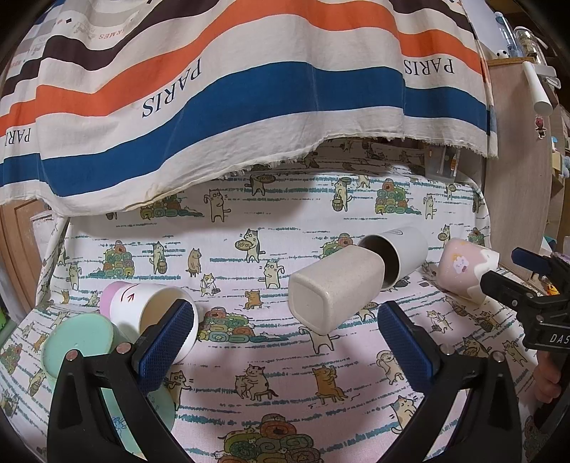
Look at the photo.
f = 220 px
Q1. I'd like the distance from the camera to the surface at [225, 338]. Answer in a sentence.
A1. The distance from the camera to the surface at [225, 338] is 21.0 centimeters.

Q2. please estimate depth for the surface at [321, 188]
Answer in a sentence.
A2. The surface at [321, 188] lies at roughly 32.7 centimeters from the camera.

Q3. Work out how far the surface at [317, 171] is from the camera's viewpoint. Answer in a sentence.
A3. The distance between the lens and the surface at [317, 171] is 34.5 centimeters.

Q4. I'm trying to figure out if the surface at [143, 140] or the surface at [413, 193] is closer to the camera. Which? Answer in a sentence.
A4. Looking at the surface at [143, 140] and the surface at [413, 193], what sits nearer the lens is the surface at [143, 140].

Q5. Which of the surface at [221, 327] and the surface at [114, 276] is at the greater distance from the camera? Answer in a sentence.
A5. For the surface at [221, 327] versus the surface at [114, 276], the deeper object is the surface at [114, 276].

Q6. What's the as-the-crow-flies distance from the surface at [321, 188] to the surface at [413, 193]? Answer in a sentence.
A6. Going straight from the surface at [321, 188] to the surface at [413, 193] covers 18.3 centimeters.

